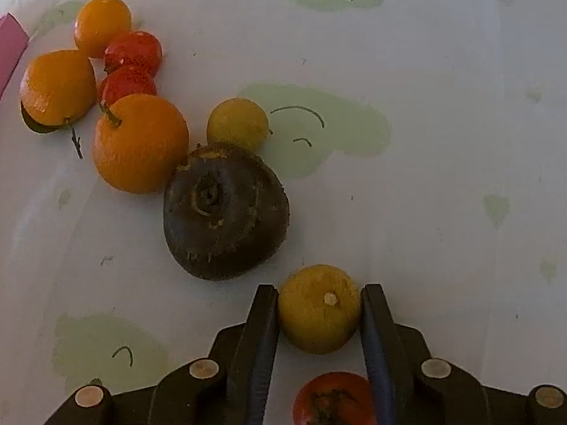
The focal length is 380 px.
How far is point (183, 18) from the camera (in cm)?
19.7
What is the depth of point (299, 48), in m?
0.176
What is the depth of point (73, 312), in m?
0.127
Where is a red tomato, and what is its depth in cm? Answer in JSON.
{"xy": [334, 414], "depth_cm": 9.1}
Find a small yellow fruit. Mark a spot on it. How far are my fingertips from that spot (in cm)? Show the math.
Where the fingertips would meet: pixel (322, 300), depth ≈ 12.9 cm
Small yellow fruit: pixel (319, 308), depth ≈ 10.7 cm
Ahead = object depth - fingertip depth = 10.7 - 12.9 = -2.2 cm
Right of the fingertips ≈ -0.1 cm
Down from the fingertips ≈ -0.4 cm
Straight-line distance = sqrt(ahead^2 + right^2 + down^2) = sqrt((-2.2)^2 + (-0.1)^2 + (-0.4)^2) = 2.2 cm
